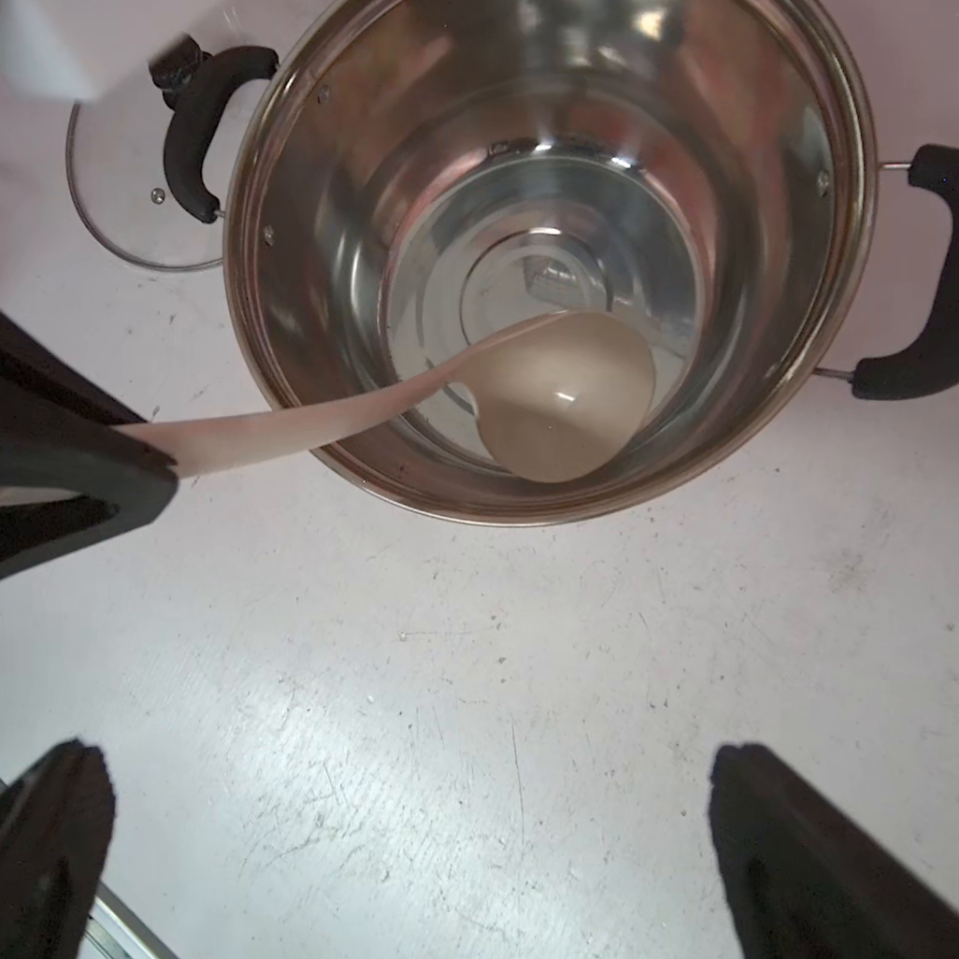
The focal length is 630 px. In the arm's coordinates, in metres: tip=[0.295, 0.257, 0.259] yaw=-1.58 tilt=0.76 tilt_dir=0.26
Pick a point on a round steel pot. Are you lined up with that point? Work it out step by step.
Round steel pot: pixel (566, 119)
Where the gripper would land if lowered straight down: (541, 658)
Offset right in the image ≈ 0.028 m
Offset up in the image ≈ 0.275 m
Image right, in the arm's axes = (cos(yaw), sin(yaw)) = (cos(-1.58), sin(-1.58)) = (-0.009, -1.000)
Image up, in the arm's axes = (-sin(yaw), cos(yaw)) = (1.000, -0.009)
Move = offset right × image right + offset up × image up = 0.028 × (-0.009, -1.000) + 0.275 × (1.000, -0.009) = (0.275, -0.030) m
Goal = tip + move = (0.295, 0.257) + (0.275, -0.030) = (0.570, 0.227) m
Distance to move = √(0.275² + (-0.030)²) = 0.277 m
Lined up (within 0.02 m)? 0.277 ≥ 0.02, so no
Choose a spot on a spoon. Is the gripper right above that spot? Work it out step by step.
Spoon: pixel (560, 380)
Where the gripper would land if lowered straight down: (541, 658)
Offset right in the image ≈ 0.019 m
Offset up in the image ≈ 0.124 m
Image right, in the arm's axes = (cos(yaw), sin(yaw)) = (cos(-1.58), sin(-1.58)) = (-0.009, -1.000)
Image up, in the arm's axes = (-sin(yaw), cos(yaw)) = (1.000, -0.009)
Move = offset right × image right + offset up × image up = 0.019 × (-0.009, -1.000) + 0.124 × (1.000, -0.009) = (0.124, -0.020) m
Goal = tip + move = (0.295, 0.257) + (0.124, -0.020) = (0.419, 0.237) m
Distance to move = √(0.124² + (-0.020)²) = 0.126 m
Lined up (within 0.02 m)? 0.126 ≥ 0.02, so no
